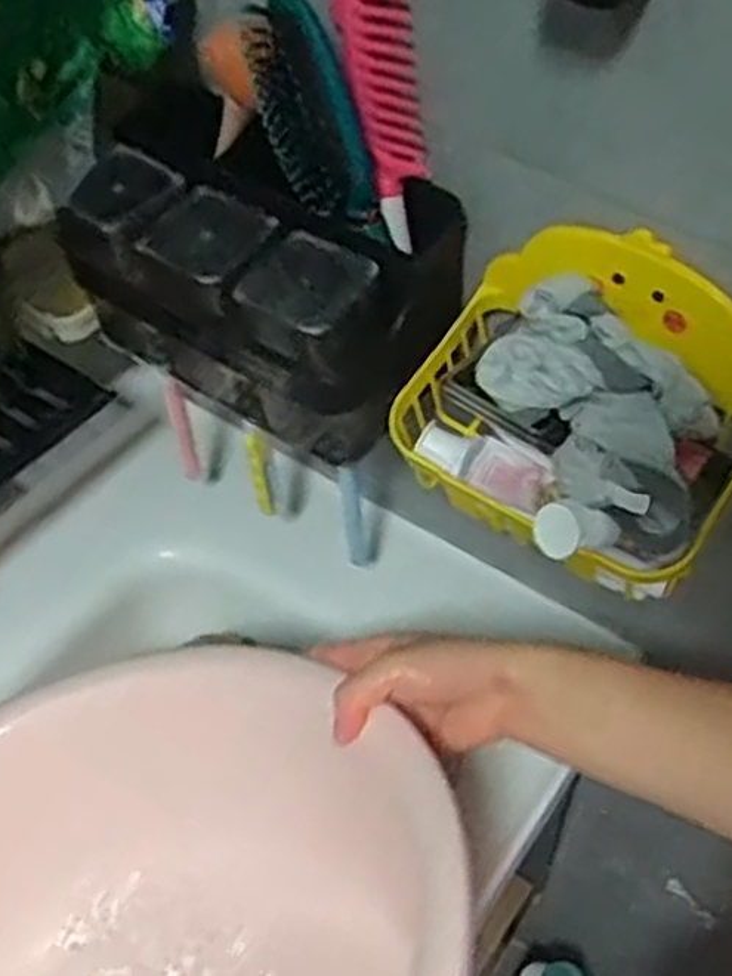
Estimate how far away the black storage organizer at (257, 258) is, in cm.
62.2
